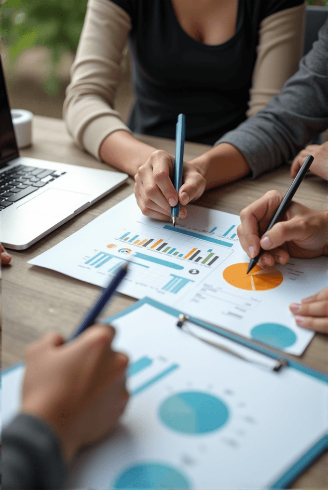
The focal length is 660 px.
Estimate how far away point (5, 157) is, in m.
0.903
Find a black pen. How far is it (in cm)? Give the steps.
Location: (284, 204)
Opposite edges: (247, 273), (310, 155)
Apparent size = sqrt((310 - 247)**2 + (273 - 155)**2) = 134 px
True size ~ 14.1 cm
Distance from the camera = focal length * true size / apparent size = 660 * 14.1 / 134 = 69.4 cm
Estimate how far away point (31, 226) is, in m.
0.743
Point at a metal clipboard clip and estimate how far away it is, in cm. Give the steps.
Location: (268, 365)
Opposite edges: (177, 322), (281, 368)
Apparent size = sqrt((281 - 177)**2 + (368 - 322)**2) = 114 px
True size ~ 9.6 cm
Distance from the camera = focal length * true size / apparent size = 660 * 9.6 / 114 = 55.6 cm
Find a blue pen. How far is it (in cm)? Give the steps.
Location: (178, 162)
Opposite edges: (174, 225), (181, 114)
Apparent size = sqrt((181 - 174)**2 + (225 - 114)**2) = 111 px
True size ~ 13.2 cm
Distance from the camera = focal length * true size / apparent size = 660 * 13.2 / 111 = 78.5 cm
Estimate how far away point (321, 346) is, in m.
0.582
